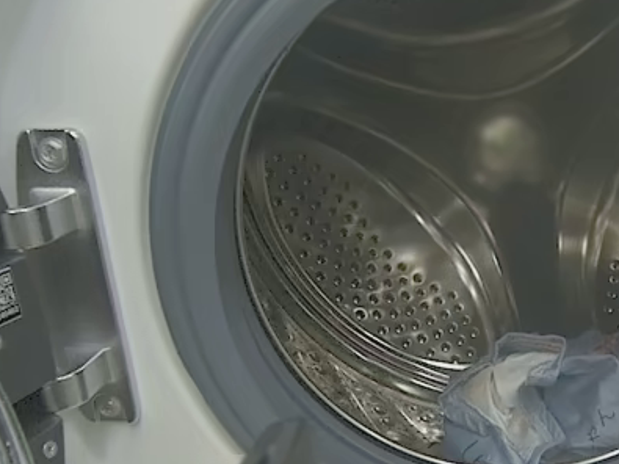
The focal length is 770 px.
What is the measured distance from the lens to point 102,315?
35.0cm

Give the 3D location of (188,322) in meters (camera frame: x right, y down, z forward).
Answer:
(-0.050, 0.041, 0.351)

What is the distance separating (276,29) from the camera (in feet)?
0.99

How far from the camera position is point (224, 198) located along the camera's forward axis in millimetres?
338

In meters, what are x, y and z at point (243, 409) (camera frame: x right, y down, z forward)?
(-0.029, 0.082, 0.360)

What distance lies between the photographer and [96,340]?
0.35m

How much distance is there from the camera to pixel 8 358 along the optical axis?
0.31 m

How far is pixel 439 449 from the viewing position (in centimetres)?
43.0

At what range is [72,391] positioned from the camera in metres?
0.34

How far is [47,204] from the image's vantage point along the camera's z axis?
324 mm

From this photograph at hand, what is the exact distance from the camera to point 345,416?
1.347 ft

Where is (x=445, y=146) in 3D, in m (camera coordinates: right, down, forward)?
(0.109, -0.067, 0.609)
